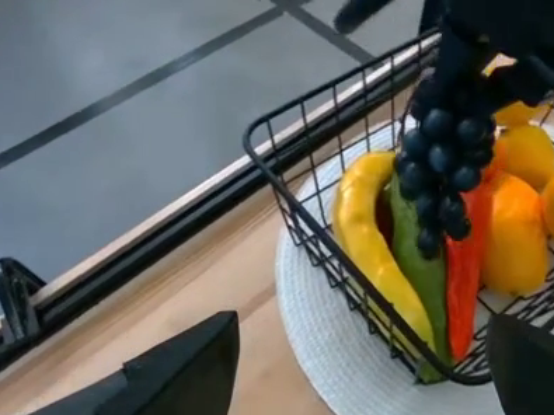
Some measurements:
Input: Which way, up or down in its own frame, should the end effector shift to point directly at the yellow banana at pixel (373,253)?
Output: In the gripper frame, the vertical direction toward the yellow banana at pixel (373,253) is down.
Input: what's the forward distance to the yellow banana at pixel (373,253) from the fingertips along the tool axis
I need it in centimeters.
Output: Approximately 22.0 cm.
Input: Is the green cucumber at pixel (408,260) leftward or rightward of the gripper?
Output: Right for the green cucumber at pixel (408,260).
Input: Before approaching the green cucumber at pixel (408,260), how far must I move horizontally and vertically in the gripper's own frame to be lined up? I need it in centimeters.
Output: To line the gripper up with the green cucumber at pixel (408,260) in its own frame, it should move 4.7 cm to the right and 6.4 cm down.
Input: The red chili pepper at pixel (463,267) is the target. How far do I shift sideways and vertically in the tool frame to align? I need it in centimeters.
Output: It's 8.5 cm to the right and 6.5 cm down.
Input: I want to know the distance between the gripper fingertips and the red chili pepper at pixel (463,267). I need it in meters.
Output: roughly 0.238 m
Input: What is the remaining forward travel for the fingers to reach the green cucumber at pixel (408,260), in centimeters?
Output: Estimated 22.5 cm.
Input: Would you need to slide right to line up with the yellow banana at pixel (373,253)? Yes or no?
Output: yes
